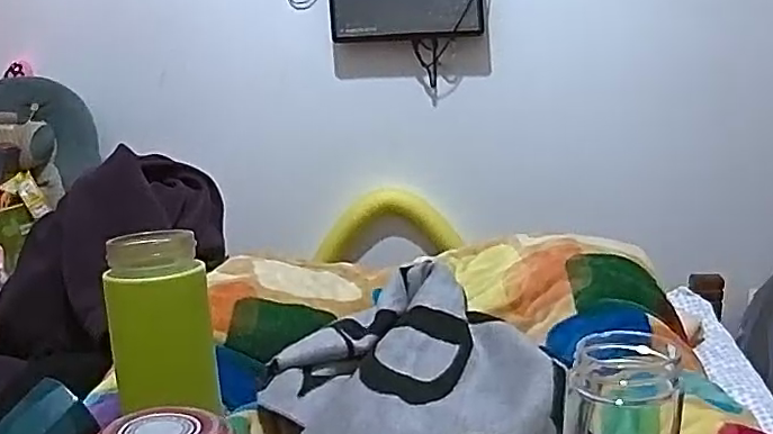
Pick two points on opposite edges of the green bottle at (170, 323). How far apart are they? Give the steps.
Actual span ≈ 6.1 cm
Edges: (109, 331), (211, 319)
Apparent span = sqrt((211 - 109)^2 + (331 - 319)^2) = 103 px
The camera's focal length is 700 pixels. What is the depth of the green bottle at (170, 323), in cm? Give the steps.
Distance from the camera = focal length * actual span / apparent span = 700 * 6.1 / 103 = 41.5 cm
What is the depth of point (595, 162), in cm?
175.9
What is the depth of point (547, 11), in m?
1.670
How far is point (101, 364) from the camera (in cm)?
98.8
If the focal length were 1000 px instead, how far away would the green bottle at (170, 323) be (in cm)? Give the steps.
Distance from the camera = focal length * actual span / apparent span = 1000 * 6.1 / 103 = 59.2 cm
